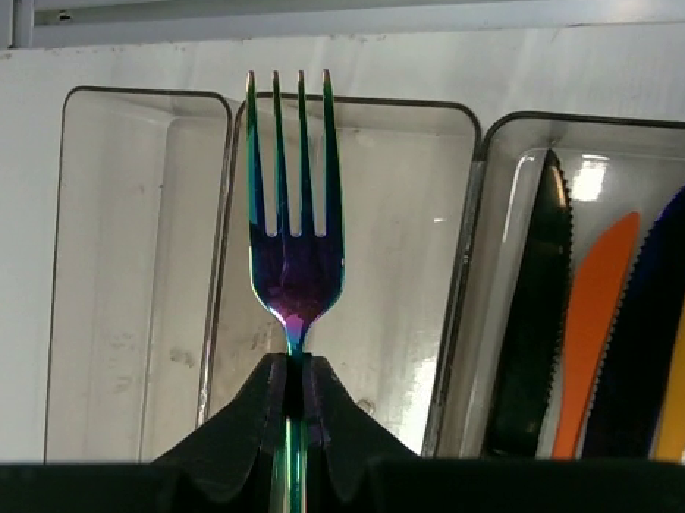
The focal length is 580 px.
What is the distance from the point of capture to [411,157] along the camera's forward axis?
22.5 centimetres

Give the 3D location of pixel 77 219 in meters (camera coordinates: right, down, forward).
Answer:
(-0.139, -0.020, 0.294)

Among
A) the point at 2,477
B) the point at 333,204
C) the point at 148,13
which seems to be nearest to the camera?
the point at 2,477

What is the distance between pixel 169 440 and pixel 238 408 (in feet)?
0.648

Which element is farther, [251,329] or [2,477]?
[251,329]

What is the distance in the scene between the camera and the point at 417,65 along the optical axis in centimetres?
22.5

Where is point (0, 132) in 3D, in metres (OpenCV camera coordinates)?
(-0.194, -0.071, 0.316)

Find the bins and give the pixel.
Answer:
(220, 263)

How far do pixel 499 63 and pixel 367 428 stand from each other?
16.2 centimetres

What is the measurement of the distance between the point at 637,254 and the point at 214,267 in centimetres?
16.7

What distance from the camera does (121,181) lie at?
0.919 feet

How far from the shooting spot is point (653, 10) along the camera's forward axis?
0.211 metres

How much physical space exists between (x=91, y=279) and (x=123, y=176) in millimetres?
58

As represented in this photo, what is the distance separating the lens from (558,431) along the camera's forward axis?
0.679ft

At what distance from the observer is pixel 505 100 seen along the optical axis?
0.699ft

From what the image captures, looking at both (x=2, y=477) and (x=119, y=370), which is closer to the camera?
(x=2, y=477)

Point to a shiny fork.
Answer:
[297, 270]

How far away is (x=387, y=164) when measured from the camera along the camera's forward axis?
229 mm

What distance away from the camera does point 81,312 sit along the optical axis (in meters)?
0.296
